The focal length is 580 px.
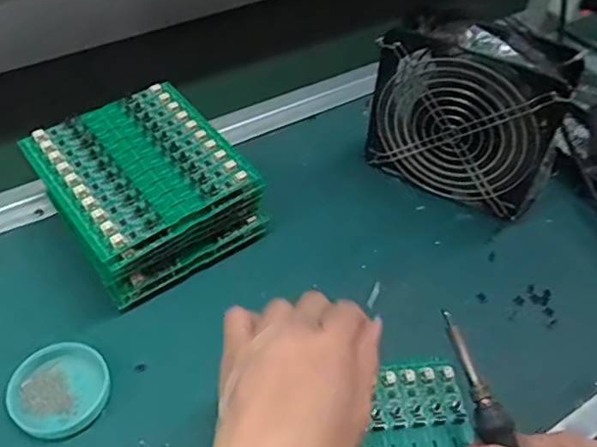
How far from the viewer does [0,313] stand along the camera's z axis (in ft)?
1.556

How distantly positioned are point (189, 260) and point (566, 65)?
1.114 feet

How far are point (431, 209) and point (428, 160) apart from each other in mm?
51

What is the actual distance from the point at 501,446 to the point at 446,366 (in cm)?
8.4

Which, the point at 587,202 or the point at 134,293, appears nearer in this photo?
the point at 134,293

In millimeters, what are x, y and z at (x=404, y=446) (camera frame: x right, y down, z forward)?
(71, 150, 392)

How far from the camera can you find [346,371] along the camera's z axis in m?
0.292

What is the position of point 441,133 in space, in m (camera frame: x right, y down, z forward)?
(0.121, -0.077, 0.495)

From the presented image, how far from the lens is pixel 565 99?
1.411 ft

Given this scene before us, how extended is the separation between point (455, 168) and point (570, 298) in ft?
0.497

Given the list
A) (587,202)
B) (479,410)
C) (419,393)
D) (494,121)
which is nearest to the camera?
(479,410)

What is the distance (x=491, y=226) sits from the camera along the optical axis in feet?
1.729

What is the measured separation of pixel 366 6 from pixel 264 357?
492 mm

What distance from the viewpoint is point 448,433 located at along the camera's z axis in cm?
39.6

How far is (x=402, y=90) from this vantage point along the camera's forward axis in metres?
0.489

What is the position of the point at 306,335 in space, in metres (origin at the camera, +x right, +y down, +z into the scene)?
(0.004, 0.057, 0.301)

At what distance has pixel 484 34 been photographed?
1.422 feet

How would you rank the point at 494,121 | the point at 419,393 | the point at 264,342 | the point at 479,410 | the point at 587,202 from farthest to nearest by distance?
the point at 587,202 > the point at 494,121 > the point at 419,393 > the point at 479,410 > the point at 264,342

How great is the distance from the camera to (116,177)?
0.437 m

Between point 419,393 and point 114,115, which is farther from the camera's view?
point 114,115

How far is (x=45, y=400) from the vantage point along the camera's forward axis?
1.319 feet

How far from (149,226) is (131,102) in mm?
132

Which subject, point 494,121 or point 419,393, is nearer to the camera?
point 419,393
